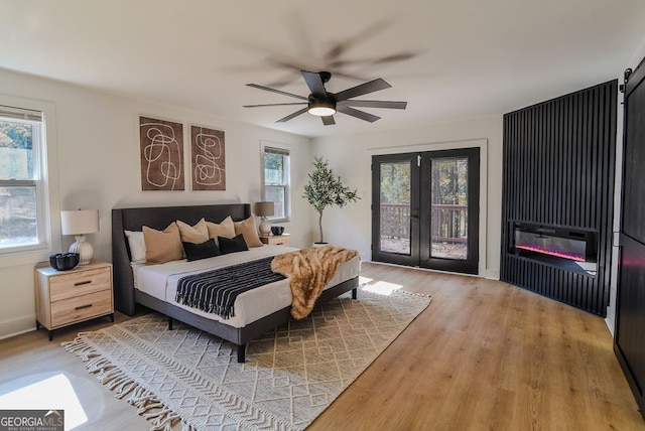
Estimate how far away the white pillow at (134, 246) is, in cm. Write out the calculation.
Endpoints: (133, 231), (139, 263)
True size ≈ 38.9 cm
Size in the image = √((139 − 133)² + (263 − 231)²) = 33 px
Focal length ≈ 330 px
Distance = focal length × true size / size in the image = 330 × 38.9 / 33 = 389.0 cm
